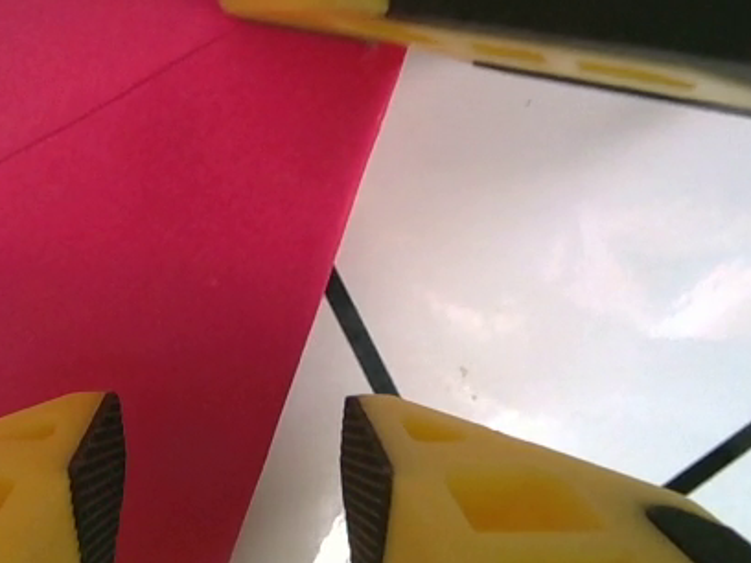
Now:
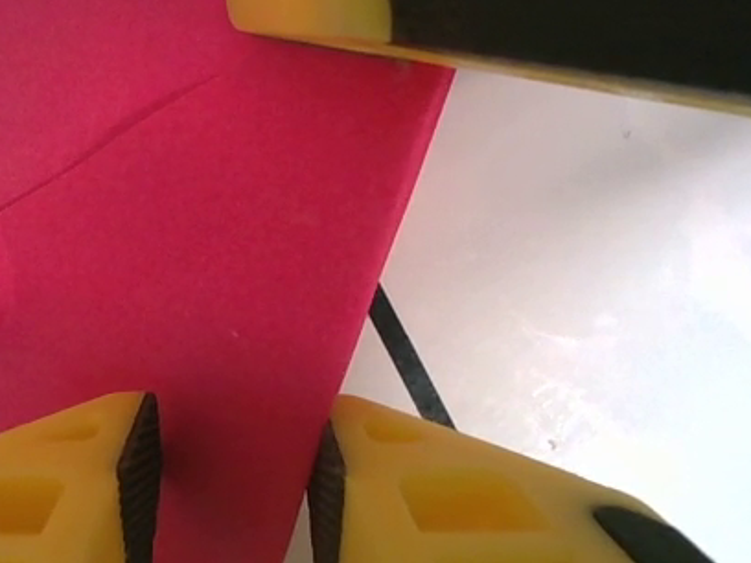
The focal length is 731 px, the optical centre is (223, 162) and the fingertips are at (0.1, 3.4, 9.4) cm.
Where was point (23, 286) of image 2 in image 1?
out of view
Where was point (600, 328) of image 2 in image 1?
[515, 299]
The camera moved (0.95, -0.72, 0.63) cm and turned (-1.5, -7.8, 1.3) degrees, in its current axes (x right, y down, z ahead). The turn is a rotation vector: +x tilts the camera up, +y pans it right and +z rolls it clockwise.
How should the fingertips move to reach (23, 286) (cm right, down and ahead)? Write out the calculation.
Same point in image 1: out of view, so can't triangulate
Depth ≈ 10.8 cm
Right of the camera = (x - centre x) × depth / focal length = (23 - 223) × 10.8 / 731 = -3.0 cm
Down from the camera = (y - centre y) × depth / focal length = (286 - 162) × 10.8 / 731 = 1.8 cm
Offset = (right, down, depth) - fingertips = (-3.0, 1.8, 10.8) - (0.1, 3.4, 9.4) = (-3.1, -1.6, 1.4) cm
Is that point where the fingertips would close? no
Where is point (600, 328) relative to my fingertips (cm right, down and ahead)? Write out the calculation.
Same point in image 1: (515, 299)
Lens distortion: small
Without the rotation = (515, 299) rotated by (1.5, 7.8, -1.3) degrees = (639, 280)
Shift in y = 280 - 328 = -48 px
Pixels from centre = 280 - 162 = 118 px
Depth = (focal length × move down - pixels from centre × move ahead) / shift = (731 × (-0.72) - 118 × 0.63) / (-48) = (-526.32 - 74.34) / (-48) = -600.66 / (-48) = 12.5 cm
Right of the camera = (x - centre x) × depth / focal length = (600 - 223) × 12.5 / 731 = 6.4 cm
Down from the camera = (y - centre y) × depth / focal length = (328 - 162) × 12.5 / 731 = 2.8 cm
Offset = (right, down, depth) - fingertips = (6.4, 2.8, 12.5) - (0.1, 3.4, 9.4) = (6.3, -0.6, 3.1) cm
Is that point where the fingertips would close? no
